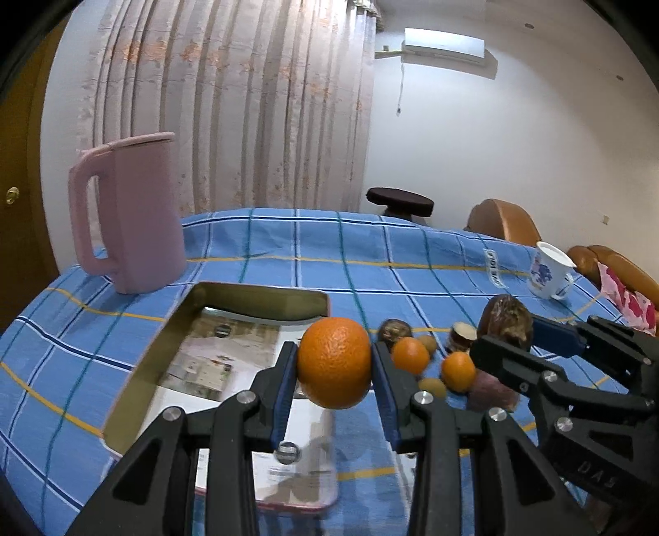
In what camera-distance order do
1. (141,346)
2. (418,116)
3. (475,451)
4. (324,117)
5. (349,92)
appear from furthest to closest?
(418,116)
(349,92)
(324,117)
(141,346)
(475,451)

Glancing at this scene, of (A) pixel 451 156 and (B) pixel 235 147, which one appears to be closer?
(B) pixel 235 147

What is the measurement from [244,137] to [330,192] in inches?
43.65

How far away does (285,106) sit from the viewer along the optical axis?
112.3cm

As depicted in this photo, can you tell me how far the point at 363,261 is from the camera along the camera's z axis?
41.4 centimetres

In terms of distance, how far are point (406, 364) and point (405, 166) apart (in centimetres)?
258.8

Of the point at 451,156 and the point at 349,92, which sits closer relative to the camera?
the point at 349,92

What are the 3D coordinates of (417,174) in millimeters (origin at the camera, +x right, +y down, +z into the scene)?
(885, -1137, 2342)

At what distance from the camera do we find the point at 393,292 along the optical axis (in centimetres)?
35.2

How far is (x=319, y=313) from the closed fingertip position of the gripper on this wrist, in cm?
13.6

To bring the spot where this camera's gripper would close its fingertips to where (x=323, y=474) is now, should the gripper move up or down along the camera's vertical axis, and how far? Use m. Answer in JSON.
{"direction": "down", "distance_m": 0.095}

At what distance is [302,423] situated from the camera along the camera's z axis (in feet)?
0.567

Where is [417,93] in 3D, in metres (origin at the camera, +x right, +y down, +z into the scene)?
(0.852, -1.913, 1.910)

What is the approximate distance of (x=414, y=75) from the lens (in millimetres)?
1803

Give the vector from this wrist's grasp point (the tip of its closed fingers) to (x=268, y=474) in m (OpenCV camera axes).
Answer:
(-0.043, 0.094, 0.002)

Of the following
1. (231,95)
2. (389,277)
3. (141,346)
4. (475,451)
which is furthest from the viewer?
(231,95)

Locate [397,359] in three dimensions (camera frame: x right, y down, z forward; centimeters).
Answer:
(5.9, 6.8, 21.7)

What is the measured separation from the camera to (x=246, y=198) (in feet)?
4.102

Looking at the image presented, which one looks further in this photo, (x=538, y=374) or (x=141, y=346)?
(x=141, y=346)

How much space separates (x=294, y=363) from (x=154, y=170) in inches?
11.85

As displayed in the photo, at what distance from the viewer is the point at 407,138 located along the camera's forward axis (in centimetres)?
219.9

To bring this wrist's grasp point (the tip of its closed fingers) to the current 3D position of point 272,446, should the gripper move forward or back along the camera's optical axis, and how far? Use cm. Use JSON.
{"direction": "back", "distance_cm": 6.5}

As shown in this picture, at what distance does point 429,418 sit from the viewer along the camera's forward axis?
66 millimetres

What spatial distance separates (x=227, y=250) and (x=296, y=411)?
30.0 centimetres

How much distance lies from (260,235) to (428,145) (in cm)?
245.7

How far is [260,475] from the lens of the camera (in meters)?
0.131

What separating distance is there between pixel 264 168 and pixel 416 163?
1715mm
